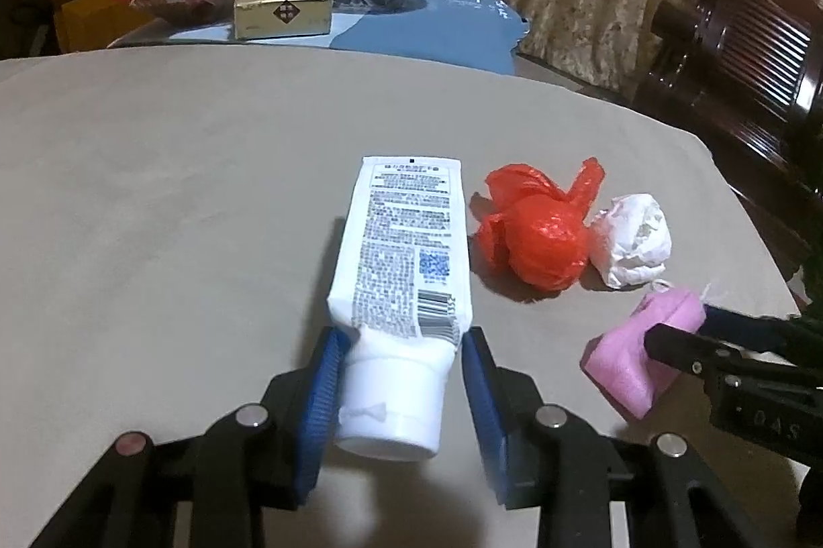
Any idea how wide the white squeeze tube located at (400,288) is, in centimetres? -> About 4.5 centimetres, judging by the image.
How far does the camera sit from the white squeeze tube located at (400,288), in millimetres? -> Roughly 132 millimetres from the viewpoint.
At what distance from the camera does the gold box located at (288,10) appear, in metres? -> The depth is 0.421 metres.
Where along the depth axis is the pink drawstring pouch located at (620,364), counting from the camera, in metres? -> It's roughly 0.165 metres from the lens.
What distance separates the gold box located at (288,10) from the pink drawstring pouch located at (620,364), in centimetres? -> The distance is about 47.9 centimetres.
